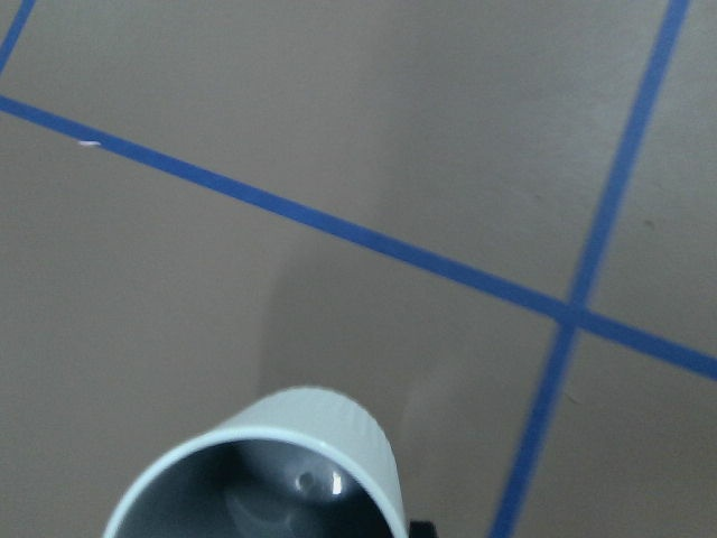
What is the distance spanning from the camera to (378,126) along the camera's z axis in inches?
11.63

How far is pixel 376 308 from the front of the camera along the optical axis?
278 millimetres

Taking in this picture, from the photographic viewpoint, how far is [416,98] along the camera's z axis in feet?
0.966

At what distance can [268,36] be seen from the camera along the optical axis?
1.040 feet

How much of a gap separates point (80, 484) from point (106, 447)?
0.026m

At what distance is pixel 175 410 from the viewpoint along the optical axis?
0.288 metres

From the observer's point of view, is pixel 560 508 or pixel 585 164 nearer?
pixel 560 508

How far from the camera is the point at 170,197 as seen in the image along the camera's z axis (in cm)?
31.0

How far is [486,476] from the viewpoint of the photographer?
10.06 inches

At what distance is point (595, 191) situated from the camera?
0.269m

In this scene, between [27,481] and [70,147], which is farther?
[70,147]

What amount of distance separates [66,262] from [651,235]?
1.083 feet

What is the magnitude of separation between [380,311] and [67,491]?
0.669 ft

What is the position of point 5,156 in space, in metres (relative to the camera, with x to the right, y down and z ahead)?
(-0.231, -0.072, 0.336)

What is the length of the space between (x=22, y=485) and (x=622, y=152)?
380 mm

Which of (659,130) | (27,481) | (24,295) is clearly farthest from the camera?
(24,295)

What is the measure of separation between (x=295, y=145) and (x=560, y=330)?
0.178 m

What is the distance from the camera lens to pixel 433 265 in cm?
27.7

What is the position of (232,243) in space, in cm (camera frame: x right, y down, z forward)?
(-7.4, -1.4, 29.9)

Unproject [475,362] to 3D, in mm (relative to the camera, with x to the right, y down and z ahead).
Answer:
(59, 49, 265)

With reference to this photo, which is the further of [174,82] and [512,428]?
[174,82]

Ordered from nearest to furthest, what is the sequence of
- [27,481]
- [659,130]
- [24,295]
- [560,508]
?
[560,508]
[659,130]
[27,481]
[24,295]

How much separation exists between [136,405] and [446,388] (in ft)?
0.570
